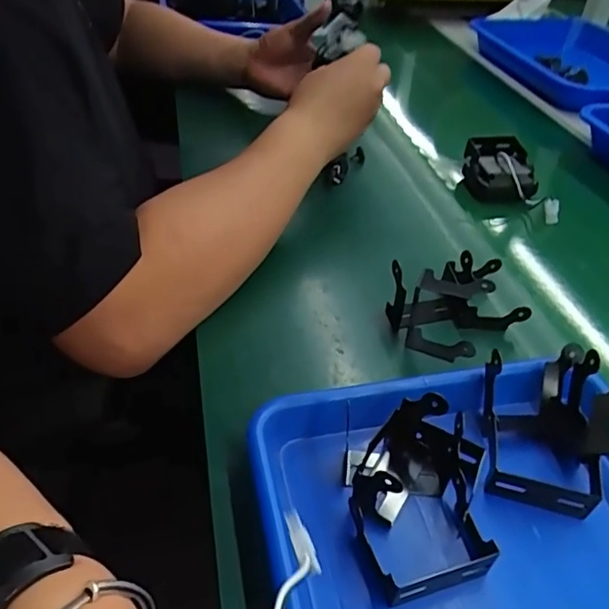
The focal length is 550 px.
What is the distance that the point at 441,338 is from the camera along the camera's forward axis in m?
0.444

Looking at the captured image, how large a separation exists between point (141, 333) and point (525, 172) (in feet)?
1.507

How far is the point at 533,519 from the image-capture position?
32.5 centimetres

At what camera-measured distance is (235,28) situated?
0.899m

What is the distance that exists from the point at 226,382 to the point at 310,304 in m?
0.111

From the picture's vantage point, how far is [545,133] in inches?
45.39

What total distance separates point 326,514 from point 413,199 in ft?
1.201

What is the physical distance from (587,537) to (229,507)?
0.211 m

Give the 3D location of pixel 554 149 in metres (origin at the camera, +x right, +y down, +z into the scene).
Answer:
(0.524, -0.324, 1.155)

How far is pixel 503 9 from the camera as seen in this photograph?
107.9 centimetres

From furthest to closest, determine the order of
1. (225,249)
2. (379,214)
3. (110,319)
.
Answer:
(379,214) → (225,249) → (110,319)

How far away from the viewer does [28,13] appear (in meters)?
0.420

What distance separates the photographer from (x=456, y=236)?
0.562 m

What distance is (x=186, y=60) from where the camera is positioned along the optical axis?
798 millimetres

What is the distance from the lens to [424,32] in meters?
1.211

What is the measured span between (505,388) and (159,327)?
0.247 meters

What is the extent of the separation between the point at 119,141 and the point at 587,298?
0.524 m

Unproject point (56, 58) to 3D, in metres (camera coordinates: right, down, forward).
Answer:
(-0.216, -0.214, 0.480)

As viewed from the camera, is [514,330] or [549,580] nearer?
[549,580]

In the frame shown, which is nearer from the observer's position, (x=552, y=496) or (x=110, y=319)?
(x=552, y=496)

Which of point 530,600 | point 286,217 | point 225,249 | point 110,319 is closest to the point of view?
point 530,600

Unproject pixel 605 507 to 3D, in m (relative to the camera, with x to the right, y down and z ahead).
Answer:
(0.179, 0.121, 0.329)

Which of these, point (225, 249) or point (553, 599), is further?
point (225, 249)
